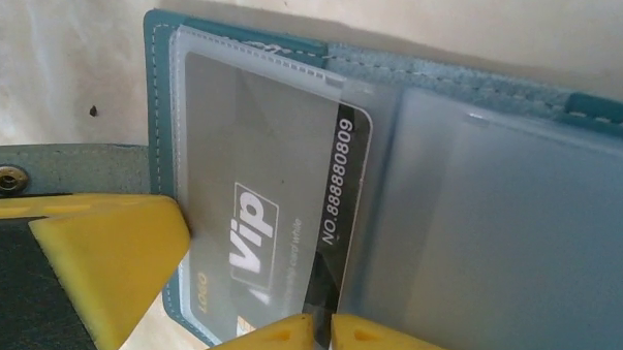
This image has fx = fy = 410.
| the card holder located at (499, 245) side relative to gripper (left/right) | Right |
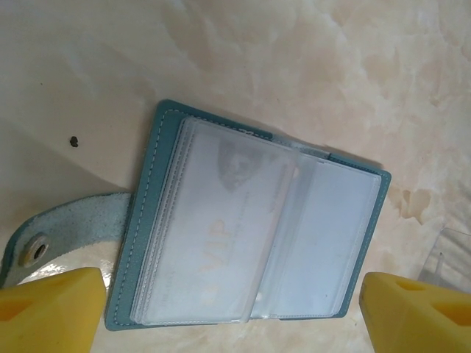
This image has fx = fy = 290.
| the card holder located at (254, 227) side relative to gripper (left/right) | Right |
